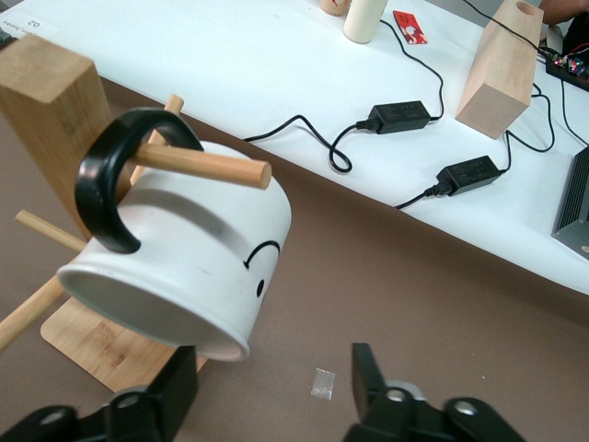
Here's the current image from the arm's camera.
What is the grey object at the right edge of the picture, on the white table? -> Part of a laptop
For the log: distance between the small scrap at (322, 384) and pixel (311, 367) (millimetres)? Roughly is fine. Answer in a sentence. -> In the real scene, the small scrap at (322, 384) and pixel (311, 367) are separated by 22 millimeters, point to point.
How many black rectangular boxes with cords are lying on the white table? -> Two
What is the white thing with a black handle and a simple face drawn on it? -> It is a mug hanging on a wooden peg.
